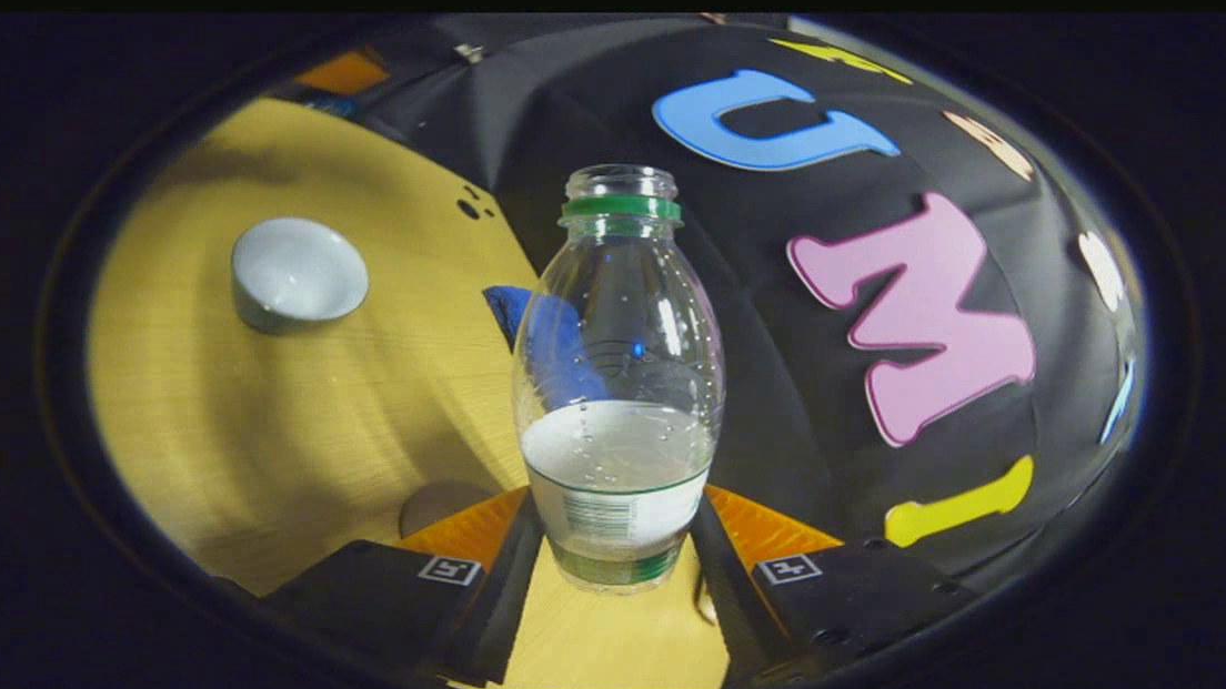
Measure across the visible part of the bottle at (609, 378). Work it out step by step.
Actual span ~ 5.9 cm
Opposite edges: (514, 378), (723, 378)
Apparent span = 723 - 514 = 209 px
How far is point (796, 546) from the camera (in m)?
0.089
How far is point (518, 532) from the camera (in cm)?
10.7
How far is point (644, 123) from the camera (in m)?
0.471
